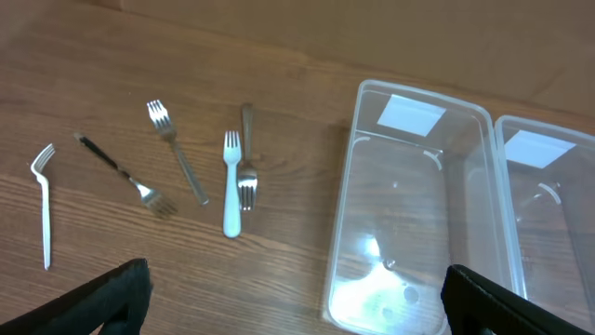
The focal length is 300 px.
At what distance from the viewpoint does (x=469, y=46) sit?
512 millimetres

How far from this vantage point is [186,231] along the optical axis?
1.249 ft

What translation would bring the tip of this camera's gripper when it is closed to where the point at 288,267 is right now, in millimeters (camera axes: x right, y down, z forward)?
(-11, 89, 278)

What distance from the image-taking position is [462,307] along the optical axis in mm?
84

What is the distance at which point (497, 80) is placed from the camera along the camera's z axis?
0.56 metres

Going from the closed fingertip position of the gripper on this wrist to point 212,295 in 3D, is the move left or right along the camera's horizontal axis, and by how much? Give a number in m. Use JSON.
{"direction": "left", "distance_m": 0.098}

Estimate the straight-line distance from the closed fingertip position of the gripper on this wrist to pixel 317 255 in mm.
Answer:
301

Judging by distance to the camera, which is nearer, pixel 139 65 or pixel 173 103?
pixel 173 103

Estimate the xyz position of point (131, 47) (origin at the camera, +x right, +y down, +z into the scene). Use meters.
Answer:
(-0.299, -0.216, 0.536)

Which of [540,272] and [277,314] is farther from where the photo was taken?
[540,272]

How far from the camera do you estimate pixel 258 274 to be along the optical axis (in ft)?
1.20

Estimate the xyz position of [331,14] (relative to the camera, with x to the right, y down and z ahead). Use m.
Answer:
(0.056, -0.262, 0.511)

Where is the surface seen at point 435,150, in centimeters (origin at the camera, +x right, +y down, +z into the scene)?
(22.3, -3.0, 49.1)

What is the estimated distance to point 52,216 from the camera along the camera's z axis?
14.60 inches

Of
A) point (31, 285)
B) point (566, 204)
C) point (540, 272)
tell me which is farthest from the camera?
point (566, 204)

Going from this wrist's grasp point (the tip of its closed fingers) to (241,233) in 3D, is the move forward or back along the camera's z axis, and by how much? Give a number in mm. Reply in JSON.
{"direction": "forward", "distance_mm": 293}

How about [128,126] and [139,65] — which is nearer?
[128,126]

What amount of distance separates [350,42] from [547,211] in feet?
1.39

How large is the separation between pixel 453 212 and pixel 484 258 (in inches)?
3.48

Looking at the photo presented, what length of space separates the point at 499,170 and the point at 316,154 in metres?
0.24

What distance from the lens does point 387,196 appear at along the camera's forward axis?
440mm

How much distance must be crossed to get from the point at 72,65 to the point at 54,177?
0.713 ft

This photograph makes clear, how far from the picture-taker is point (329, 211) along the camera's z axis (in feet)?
1.37

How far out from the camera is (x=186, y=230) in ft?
1.25

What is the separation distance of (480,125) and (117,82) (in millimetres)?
560

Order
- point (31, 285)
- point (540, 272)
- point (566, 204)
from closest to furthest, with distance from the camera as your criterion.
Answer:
point (31, 285)
point (540, 272)
point (566, 204)

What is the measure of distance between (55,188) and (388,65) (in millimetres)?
567
